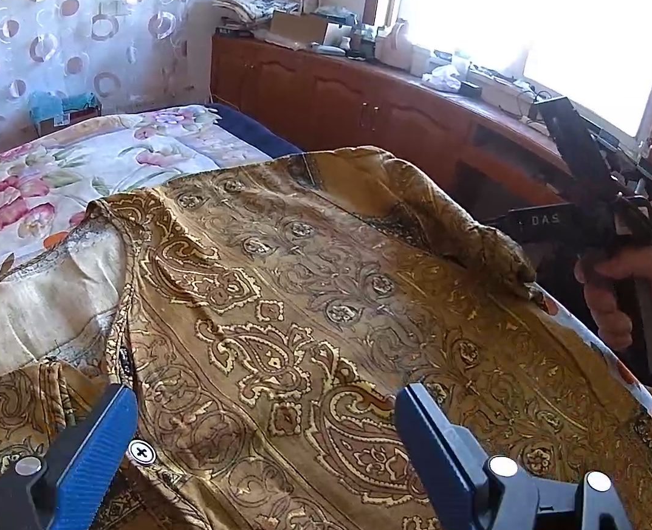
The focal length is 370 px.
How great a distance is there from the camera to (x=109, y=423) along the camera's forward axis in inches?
3.09

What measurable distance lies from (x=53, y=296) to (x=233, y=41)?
1.992m

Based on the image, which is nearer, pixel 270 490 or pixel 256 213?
pixel 270 490

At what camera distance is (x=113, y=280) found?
0.647 ft

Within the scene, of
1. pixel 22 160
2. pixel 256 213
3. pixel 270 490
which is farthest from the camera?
pixel 22 160

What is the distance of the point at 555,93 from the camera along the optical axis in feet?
4.132

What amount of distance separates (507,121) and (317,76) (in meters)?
0.804

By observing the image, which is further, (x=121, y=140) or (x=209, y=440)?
(x=121, y=140)

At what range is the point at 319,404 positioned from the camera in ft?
0.551

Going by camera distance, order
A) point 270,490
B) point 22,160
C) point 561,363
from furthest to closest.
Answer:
point 22,160 > point 561,363 > point 270,490

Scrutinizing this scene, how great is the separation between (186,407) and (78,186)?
2.722ft

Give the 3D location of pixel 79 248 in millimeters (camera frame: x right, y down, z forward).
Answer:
(-161, -14, 210)

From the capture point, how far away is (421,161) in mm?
1328

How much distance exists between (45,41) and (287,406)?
193.1 cm

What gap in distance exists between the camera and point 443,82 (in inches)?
48.90

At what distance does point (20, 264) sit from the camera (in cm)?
18.6

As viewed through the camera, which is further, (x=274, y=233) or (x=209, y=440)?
(x=274, y=233)

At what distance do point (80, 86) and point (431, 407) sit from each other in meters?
1.985

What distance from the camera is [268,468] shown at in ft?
0.448

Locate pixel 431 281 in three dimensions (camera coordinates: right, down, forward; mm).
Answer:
(74, 11, 256)

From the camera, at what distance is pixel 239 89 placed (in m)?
1.829

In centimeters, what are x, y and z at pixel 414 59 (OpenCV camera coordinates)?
(41.8, -89.4, 144.1)

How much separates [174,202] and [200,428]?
0.594 ft
